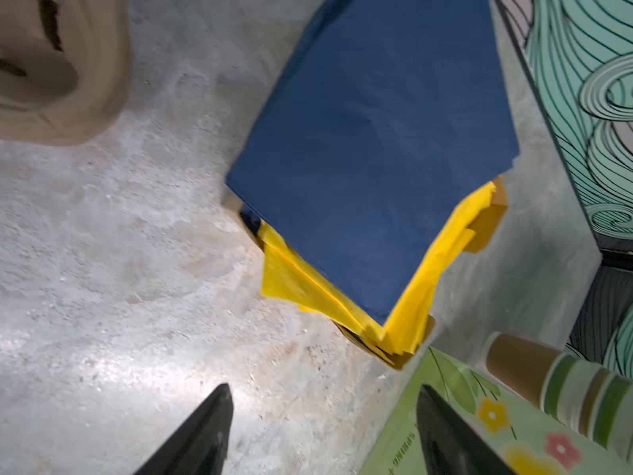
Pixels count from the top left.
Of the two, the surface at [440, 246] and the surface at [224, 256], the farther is the surface at [440, 246].
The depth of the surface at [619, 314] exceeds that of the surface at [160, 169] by 414 mm.
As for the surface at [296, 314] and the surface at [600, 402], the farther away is the surface at [600, 402].
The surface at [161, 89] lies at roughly 178 mm from the camera.
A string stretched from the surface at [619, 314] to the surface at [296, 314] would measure 818 mm.
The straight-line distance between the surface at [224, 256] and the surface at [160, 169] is 71 mm.
